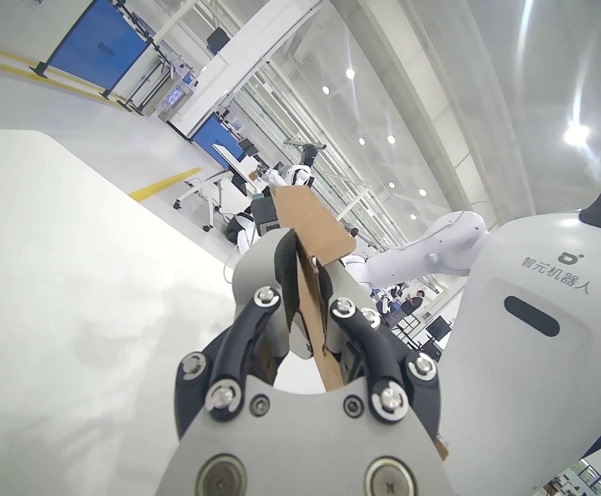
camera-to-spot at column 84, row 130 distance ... 1.94 m
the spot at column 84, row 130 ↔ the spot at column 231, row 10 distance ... 4.17 m
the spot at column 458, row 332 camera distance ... 0.36 m
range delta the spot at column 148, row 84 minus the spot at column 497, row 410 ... 3.40 m
